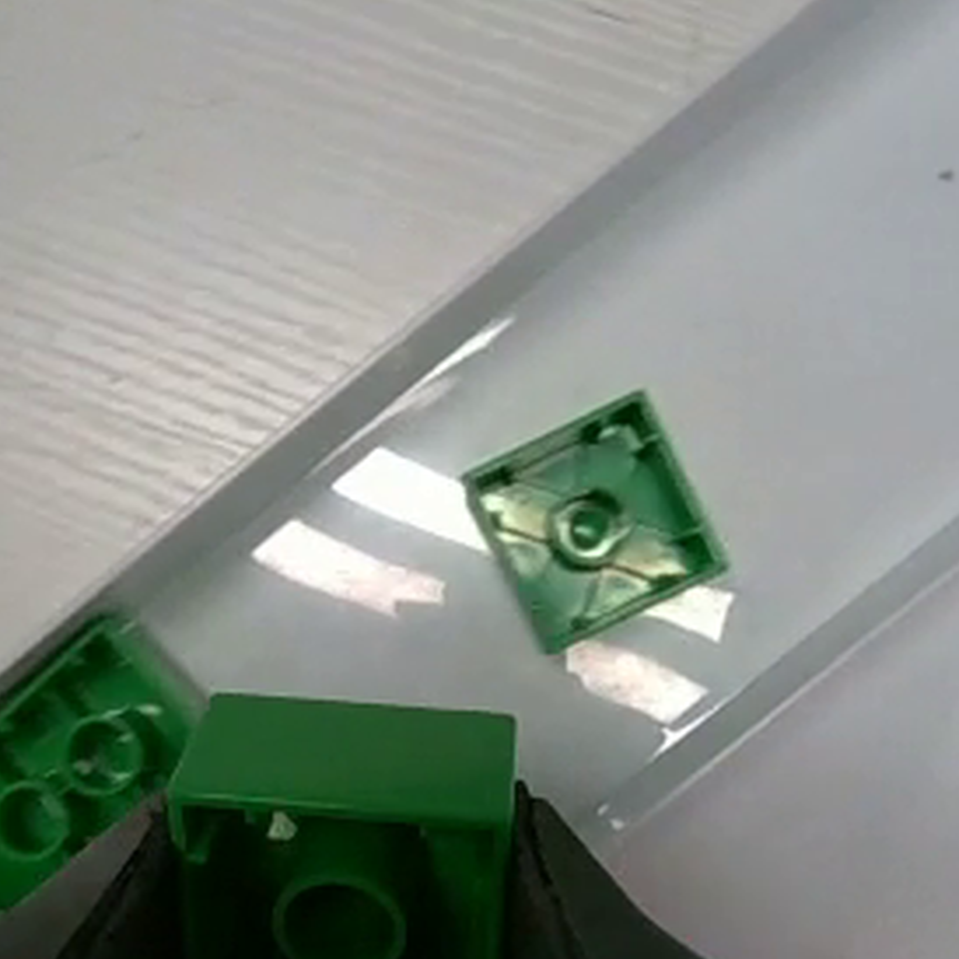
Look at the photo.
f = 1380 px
[INFO] lens-to-small green brick at pixel 82,740 distance: 22.3 cm
[INFO] required jaw opening for the square green brick at pixel 596,530: 3.1 cm
